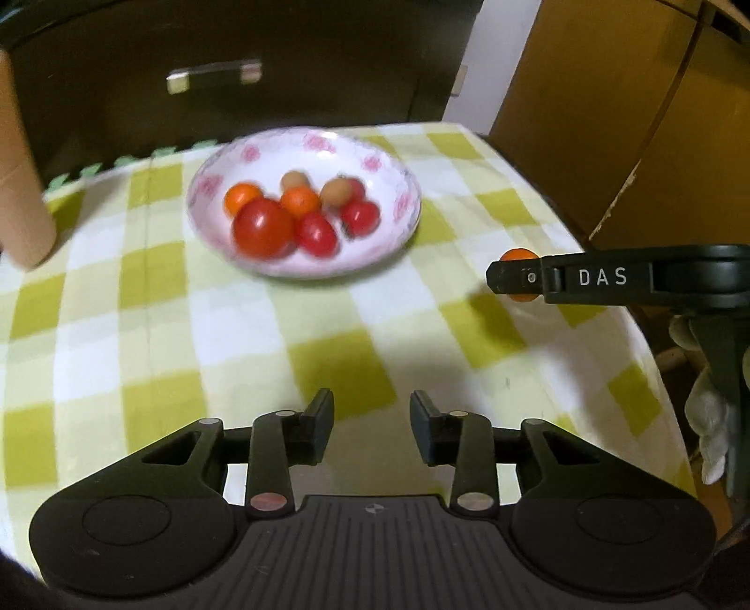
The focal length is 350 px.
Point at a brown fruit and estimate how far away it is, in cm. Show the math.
Location: (337, 191)
Edges: (320, 198), (352, 187)
Span in pixels = sqrt((352 - 320)**2 + (198 - 187)**2) = 34 px
Physical span ~ 2.4 cm
Distance = focal length * physical span / span in pixels = 350 * 2.4 / 34 = 24.7 cm
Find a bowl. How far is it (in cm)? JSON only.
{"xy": [261, 157], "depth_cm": 28.0}
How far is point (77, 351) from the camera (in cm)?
16.8
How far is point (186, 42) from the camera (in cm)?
21.0
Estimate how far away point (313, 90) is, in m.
0.305
